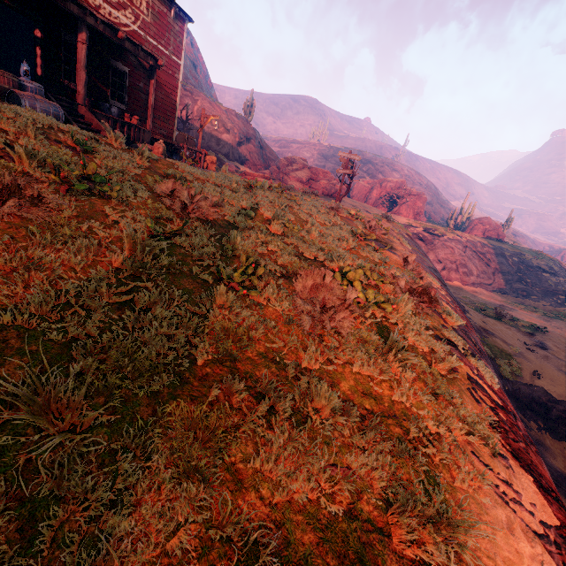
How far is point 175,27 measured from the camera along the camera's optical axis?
47.6 feet

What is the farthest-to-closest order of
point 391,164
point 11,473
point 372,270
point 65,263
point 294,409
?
1. point 391,164
2. point 372,270
3. point 65,263
4. point 294,409
5. point 11,473

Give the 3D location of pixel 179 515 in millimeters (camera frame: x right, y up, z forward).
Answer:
(-619, -1383, 1686)

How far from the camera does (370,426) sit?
2.98 meters

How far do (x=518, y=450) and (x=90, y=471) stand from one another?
534cm

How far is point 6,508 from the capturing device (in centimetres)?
145

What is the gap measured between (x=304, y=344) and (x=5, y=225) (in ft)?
12.6

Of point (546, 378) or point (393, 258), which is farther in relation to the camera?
point (546, 378)

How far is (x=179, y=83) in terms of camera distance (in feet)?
51.9

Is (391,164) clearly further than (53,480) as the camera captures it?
Yes

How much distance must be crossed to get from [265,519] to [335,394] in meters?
1.49

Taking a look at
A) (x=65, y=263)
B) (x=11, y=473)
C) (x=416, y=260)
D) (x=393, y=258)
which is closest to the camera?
(x=11, y=473)

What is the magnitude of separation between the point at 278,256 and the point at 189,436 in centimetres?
417

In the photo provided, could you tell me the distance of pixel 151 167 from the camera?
7203 mm

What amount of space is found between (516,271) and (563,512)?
127 feet

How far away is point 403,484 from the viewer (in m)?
2.64

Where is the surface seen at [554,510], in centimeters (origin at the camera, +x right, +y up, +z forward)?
(324, -271, 337)

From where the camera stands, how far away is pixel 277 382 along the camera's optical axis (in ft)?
9.68

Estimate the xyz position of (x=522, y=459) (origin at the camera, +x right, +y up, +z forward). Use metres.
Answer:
(3.36, -2.48, 3.98)

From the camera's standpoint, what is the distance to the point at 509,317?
21.2m

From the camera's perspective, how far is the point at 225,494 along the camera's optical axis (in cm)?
190

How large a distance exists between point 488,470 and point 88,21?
48.8 feet

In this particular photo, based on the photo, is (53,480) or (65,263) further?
(65,263)
